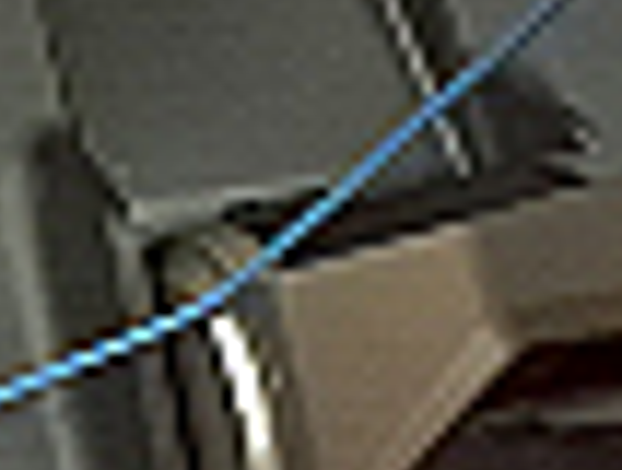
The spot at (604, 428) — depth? 29.4 cm
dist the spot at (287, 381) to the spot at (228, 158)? 16.2 cm
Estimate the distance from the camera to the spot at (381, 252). 31.2 cm
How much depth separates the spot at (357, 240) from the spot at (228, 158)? 9.4 cm
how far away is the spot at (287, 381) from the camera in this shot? 33.7 cm
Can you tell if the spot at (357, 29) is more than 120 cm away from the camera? No
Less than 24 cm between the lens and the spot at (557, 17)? No
